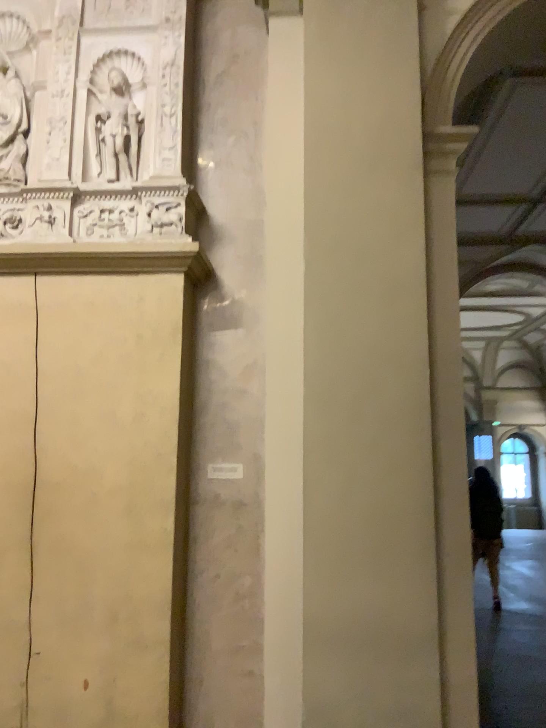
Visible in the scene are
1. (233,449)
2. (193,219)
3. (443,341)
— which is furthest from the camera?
(193,219)

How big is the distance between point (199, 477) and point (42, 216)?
150 cm

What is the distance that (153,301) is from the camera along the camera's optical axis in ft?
9.35

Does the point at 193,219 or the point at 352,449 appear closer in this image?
the point at 352,449

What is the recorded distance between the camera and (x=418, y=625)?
2.42m

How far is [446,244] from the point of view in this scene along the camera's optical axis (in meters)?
2.81

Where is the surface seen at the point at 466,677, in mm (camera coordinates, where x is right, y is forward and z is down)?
(792, 2488, 1297)

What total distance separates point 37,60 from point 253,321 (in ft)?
5.91

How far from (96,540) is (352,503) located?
115 centimetres

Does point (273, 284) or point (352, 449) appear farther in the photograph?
point (273, 284)

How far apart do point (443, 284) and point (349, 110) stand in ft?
2.98

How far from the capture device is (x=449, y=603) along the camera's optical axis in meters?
2.52

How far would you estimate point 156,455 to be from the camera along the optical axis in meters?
2.73

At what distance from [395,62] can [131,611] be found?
9.07ft

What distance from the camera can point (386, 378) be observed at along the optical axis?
2594 millimetres

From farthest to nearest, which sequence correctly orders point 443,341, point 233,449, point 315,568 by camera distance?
1. point 233,449
2. point 443,341
3. point 315,568

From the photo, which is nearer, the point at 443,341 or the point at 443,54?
the point at 443,341

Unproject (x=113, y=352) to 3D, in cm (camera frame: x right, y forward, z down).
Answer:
(-75, 282, -4)

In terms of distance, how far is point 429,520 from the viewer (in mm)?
2494

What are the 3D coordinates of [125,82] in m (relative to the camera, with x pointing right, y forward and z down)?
(-0.77, 3.14, -1.45)

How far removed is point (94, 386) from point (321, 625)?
145 centimetres

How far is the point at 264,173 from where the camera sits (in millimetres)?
3129

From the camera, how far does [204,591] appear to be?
286cm
